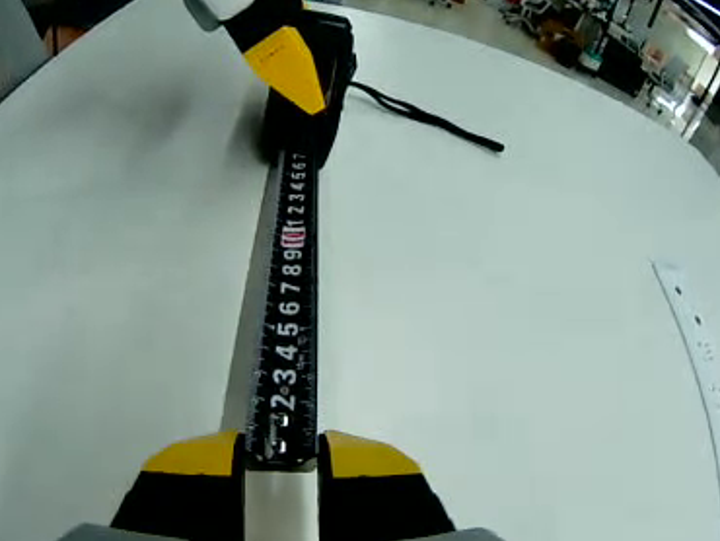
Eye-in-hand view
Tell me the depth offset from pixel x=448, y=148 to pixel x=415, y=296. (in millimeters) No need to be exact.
-104
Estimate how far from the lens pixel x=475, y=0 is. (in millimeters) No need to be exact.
4546
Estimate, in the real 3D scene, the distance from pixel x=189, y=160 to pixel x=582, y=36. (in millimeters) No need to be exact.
5206
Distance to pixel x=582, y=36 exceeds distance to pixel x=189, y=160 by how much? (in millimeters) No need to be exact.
3523
